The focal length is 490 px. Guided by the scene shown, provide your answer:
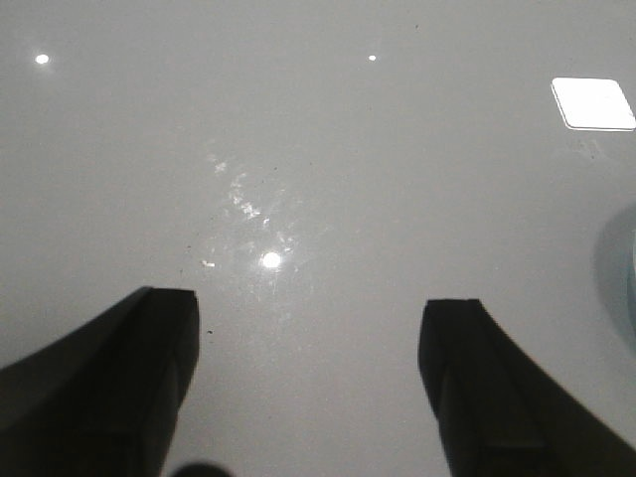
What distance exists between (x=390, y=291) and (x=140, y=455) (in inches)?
11.34

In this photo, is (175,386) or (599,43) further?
(599,43)

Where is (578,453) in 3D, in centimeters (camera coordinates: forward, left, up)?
(6.8, -3.6, -3.3)

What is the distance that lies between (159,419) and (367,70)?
1.493 ft

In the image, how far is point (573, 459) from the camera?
0.219 feet

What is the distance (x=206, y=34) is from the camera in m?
0.518

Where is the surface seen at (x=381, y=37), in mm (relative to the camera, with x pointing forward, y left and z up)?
(525, -67, 192)

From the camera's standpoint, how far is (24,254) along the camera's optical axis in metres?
0.358

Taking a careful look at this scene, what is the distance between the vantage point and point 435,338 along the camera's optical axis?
3.82 inches

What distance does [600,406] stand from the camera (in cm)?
31.0

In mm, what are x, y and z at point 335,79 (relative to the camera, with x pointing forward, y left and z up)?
(482, -16, 136)

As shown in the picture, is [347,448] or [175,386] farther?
[347,448]

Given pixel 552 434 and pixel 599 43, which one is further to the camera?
pixel 599 43

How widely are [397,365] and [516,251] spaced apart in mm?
132

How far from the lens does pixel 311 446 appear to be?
0.291m

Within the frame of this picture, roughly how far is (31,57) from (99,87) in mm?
90

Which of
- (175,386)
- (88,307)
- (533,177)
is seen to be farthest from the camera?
(533,177)

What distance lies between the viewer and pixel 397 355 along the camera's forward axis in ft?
1.061

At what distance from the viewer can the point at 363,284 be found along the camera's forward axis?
35.2 cm

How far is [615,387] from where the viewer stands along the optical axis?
31.6cm

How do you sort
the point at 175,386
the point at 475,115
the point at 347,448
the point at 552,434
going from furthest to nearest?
the point at 475,115 → the point at 347,448 → the point at 175,386 → the point at 552,434

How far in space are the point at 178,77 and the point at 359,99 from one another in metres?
0.178

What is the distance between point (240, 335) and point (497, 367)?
26.1 centimetres
